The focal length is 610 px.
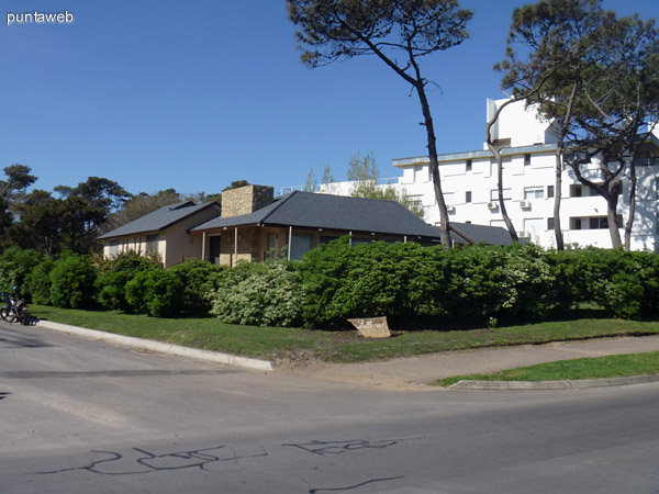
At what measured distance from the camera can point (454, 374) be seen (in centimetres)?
1230

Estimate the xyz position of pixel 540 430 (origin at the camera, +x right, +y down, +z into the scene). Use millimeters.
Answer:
(2691, 2342, 7793)

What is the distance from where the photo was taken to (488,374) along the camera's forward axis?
12164 mm

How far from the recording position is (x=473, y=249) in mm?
18188

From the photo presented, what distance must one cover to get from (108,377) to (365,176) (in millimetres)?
42691

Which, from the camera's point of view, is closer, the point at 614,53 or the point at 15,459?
the point at 15,459

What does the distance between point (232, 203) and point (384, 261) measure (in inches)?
714

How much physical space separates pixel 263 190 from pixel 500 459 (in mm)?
26296

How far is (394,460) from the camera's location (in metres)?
6.38

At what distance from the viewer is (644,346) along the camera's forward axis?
53.3 feet

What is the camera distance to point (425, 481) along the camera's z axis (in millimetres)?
5645

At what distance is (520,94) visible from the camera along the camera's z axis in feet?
96.2

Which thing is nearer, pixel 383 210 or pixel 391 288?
pixel 391 288

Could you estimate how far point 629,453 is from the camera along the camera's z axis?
667cm

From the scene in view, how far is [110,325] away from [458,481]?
14.9m

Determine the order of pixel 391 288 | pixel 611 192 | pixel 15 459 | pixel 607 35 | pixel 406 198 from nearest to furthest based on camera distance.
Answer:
1. pixel 15 459
2. pixel 391 288
3. pixel 607 35
4. pixel 611 192
5. pixel 406 198

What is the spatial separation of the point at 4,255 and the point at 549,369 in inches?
1123

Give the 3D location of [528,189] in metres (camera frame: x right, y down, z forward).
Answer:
(16.40, -4.74, 50.38)

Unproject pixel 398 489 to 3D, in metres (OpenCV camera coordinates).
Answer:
(0.61, 2.14, 5.41)

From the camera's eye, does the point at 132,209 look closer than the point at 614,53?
No

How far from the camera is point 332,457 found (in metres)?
6.49

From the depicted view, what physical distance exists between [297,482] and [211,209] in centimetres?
3264

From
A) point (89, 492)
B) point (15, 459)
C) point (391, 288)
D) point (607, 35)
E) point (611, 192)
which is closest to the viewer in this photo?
point (89, 492)
